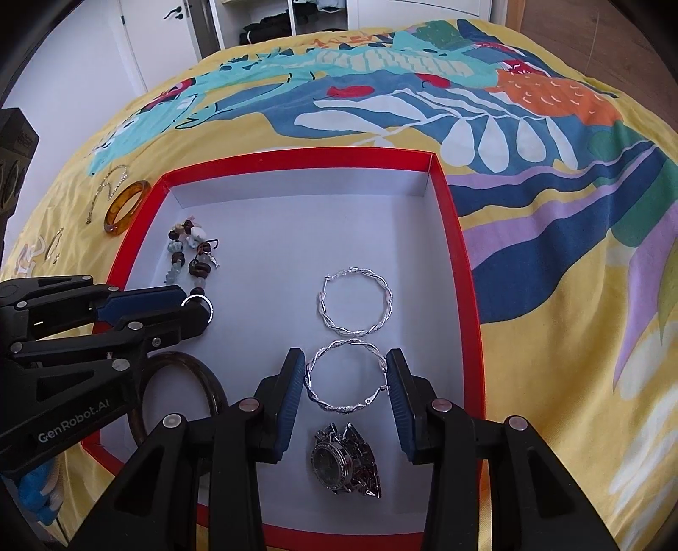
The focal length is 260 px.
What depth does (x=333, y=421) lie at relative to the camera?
0.374 ft

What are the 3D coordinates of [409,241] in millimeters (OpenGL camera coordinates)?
(40, 29, -157)

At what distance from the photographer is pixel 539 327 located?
0.12 meters

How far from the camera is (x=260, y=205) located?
0.18m

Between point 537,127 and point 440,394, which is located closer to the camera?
point 440,394

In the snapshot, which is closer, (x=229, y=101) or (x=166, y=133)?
(x=166, y=133)

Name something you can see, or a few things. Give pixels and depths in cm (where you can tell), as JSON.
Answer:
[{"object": "bed", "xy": [551, 297], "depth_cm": 12.7}, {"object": "twisted silver hoop earring", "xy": [345, 377]}, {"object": "shallow red box", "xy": [460, 237], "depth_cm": 11.5}, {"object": "silver watch", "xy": [343, 462], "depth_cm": 9.2}]

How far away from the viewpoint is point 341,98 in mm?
261

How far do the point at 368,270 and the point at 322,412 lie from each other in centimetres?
8.1

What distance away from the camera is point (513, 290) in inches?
5.31

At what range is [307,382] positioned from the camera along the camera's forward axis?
0.12 meters

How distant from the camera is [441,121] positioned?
0.22 m

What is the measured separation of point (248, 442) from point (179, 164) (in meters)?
0.29

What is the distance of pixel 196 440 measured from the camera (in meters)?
0.06

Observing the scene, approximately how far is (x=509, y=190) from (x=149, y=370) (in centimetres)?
29.3

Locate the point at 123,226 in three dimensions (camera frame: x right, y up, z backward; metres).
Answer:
(-0.229, 0.065, -0.192)

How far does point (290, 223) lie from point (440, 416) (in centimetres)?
14.5
